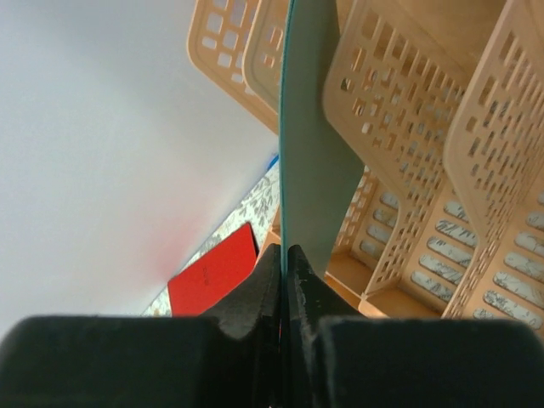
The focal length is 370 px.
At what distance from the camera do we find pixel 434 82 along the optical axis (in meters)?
0.30

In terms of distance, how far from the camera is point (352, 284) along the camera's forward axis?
44.6cm

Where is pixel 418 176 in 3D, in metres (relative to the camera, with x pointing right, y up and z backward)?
(0.149, 0.028, -0.367)

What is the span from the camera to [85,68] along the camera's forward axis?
35.2 centimetres

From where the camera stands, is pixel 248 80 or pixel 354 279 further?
pixel 354 279

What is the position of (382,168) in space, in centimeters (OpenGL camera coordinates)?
(9.2, 2.9, -30.2)

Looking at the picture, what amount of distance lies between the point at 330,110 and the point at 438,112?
6.50 inches

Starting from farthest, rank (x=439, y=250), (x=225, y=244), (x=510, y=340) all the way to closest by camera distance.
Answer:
(x=225, y=244) → (x=439, y=250) → (x=510, y=340)

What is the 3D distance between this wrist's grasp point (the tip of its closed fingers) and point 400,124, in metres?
0.20

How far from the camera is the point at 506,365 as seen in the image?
0.03 m

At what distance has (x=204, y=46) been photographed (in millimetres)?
332

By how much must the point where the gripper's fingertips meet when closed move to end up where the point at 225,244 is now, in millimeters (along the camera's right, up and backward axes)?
(-91, -56, -546)

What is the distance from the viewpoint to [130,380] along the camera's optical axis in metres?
0.03

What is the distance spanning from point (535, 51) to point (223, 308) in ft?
0.73

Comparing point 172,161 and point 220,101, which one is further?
point 172,161

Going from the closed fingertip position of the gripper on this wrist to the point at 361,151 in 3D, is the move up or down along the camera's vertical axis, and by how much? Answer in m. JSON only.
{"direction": "up", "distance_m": 0.058}

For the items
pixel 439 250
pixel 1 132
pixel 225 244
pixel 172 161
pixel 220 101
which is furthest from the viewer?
pixel 225 244

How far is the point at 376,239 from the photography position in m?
0.49

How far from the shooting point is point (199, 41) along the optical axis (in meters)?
0.33

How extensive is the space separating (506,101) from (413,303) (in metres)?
0.29

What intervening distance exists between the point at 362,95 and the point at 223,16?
0.544ft

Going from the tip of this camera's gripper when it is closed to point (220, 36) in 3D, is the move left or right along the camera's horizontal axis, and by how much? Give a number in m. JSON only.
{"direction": "left", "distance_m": 0.052}

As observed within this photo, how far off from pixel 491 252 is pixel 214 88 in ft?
1.18

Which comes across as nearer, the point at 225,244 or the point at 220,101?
the point at 220,101

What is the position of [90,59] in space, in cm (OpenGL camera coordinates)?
(-16.8, 13.5, -34.8)

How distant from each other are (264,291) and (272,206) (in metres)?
0.53

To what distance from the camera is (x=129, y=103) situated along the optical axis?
406 millimetres
